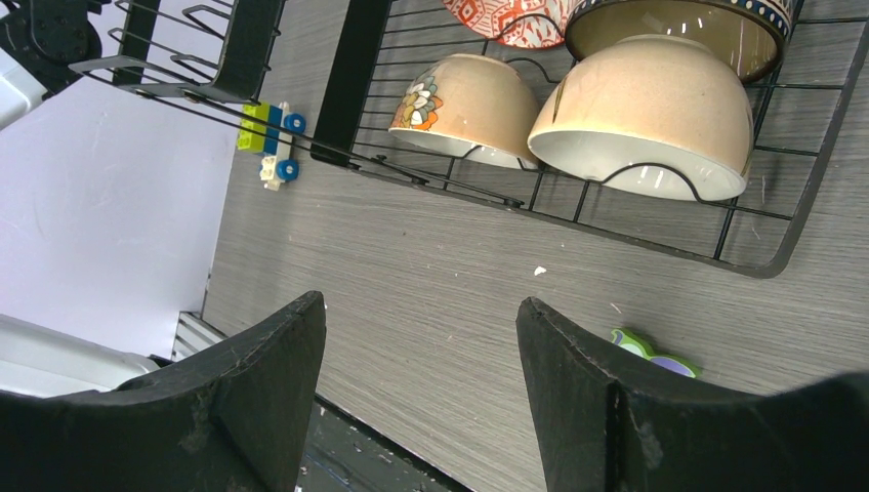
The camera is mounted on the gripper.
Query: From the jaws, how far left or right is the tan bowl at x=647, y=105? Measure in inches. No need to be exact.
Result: Looks like 4 in right.
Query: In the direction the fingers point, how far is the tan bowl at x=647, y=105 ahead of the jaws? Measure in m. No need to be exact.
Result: About 0.10 m.
